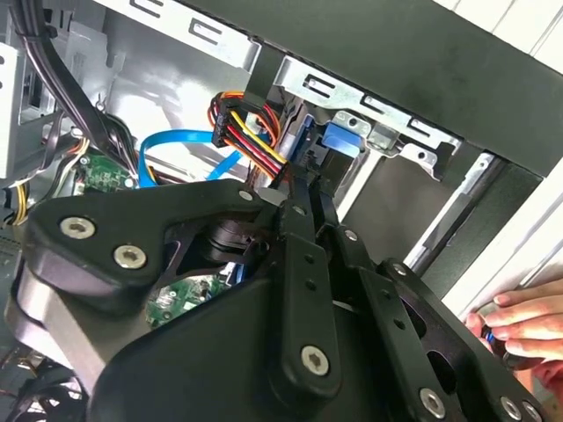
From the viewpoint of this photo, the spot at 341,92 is 0.14 m away.
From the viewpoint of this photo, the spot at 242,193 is 0.11 m away.
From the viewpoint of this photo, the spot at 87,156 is 0.31 m away.
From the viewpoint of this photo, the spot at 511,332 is 0.36 m away.
